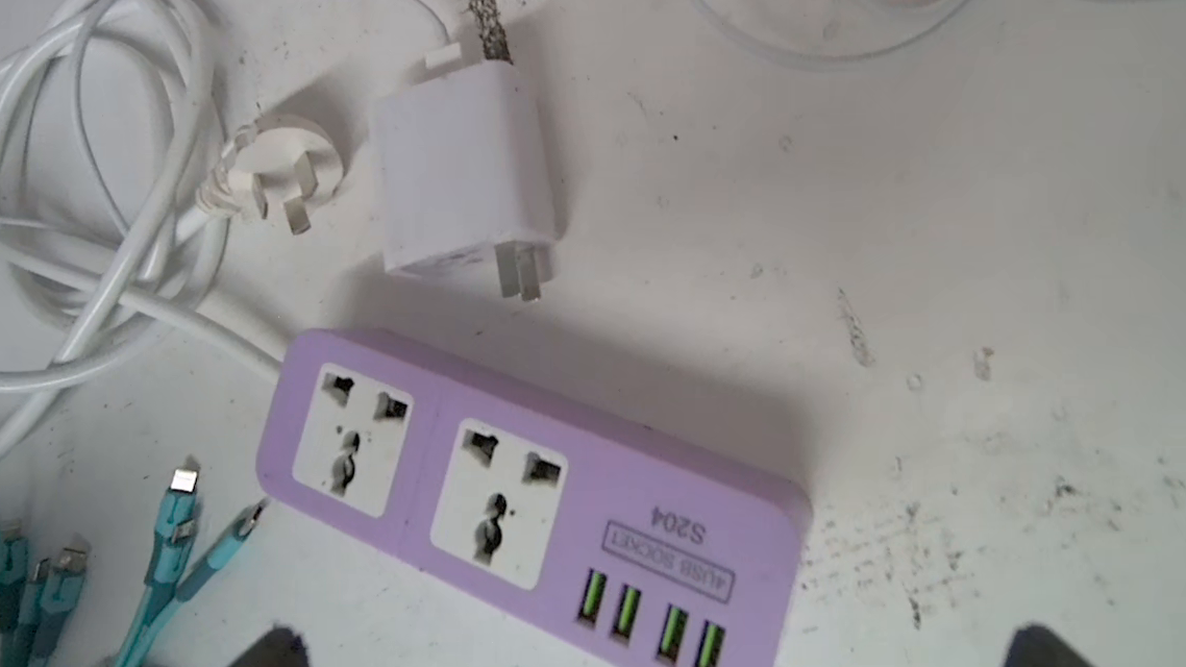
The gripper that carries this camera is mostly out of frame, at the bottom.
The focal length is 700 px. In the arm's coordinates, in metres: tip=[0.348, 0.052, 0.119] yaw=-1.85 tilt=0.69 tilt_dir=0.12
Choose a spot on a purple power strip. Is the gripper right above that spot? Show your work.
Purple power strip: pixel (529, 514)
Spot straight below the gripper: (750, 538)
Offset right in the image ≈ -0.057 m
Offset up in the image ≈ 0.003 m
Image right, in the arm's axes = (cos(yaw), sin(yaw)) = (cos(-1.85), sin(-1.85)) = (-0.276, -0.961)
Image up, in the arm's axes = (-sin(yaw), cos(yaw)) = (0.961, -0.276)
Move = offset right × image right + offset up × image up = -0.057 × (-0.276, -0.961) + 0.003 × (0.961, -0.276) = (0.019, 0.054) m
New position = tip + move = (0.348, 0.052) + (0.019, 0.054) = (0.367, 0.106) m
Distance to move = √(0.019² + 0.054²) = 0.057 m
Lined up (within 0.02 m)? 0.057 ≥ 0.02, so no
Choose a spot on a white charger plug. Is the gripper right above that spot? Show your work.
White charger plug: pixel (469, 180)
Spot straight below the gripper: (750, 538)
Offset right in the image ≈ -0.079 m
Offset up in the image ≈ 0.089 m
Image right, in the arm's axes = (cos(yaw), sin(yaw)) = (cos(-1.85), sin(-1.85)) = (-0.276, -0.961)
Image up, in the arm's axes = (-sin(yaw), cos(yaw)) = (0.961, -0.276)
Move = offset right × image right + offset up × image up = -0.079 × (-0.276, -0.961) + 0.089 × (0.961, -0.276) = (0.107, 0.051) m
New position = tip + move = (0.348, 0.052) + (0.107, 0.051) = (0.455, 0.103) m
Distance to move = √(0.107² + 0.051²) = 0.119 m
Lined up (within 0.02 m)? 0.119 ≥ 0.02, so no
